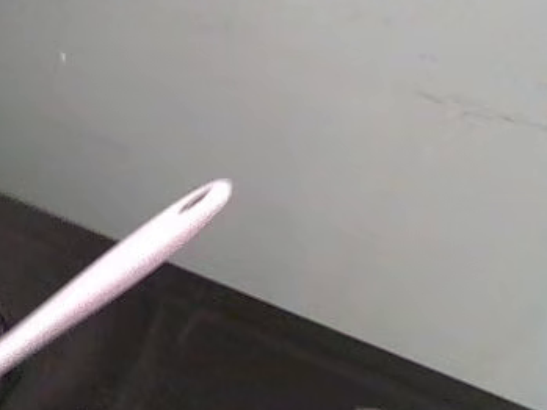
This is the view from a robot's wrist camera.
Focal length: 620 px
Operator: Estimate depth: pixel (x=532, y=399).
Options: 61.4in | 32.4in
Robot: 32.4in
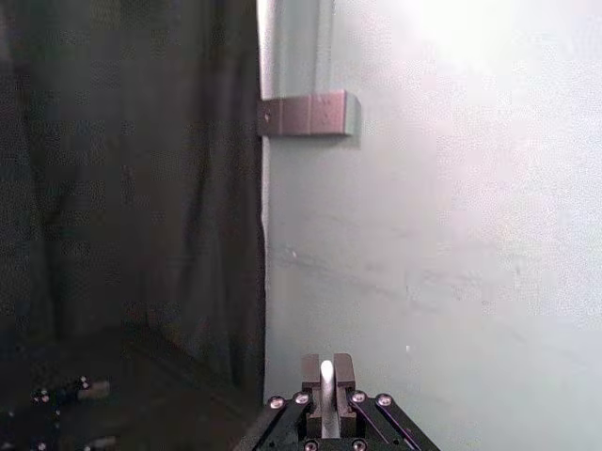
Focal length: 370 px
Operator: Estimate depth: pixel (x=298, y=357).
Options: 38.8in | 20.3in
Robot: 38.8in
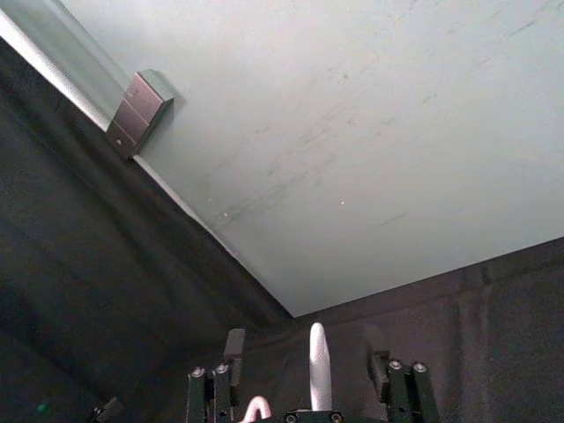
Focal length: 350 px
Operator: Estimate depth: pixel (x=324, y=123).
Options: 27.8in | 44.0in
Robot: 27.8in
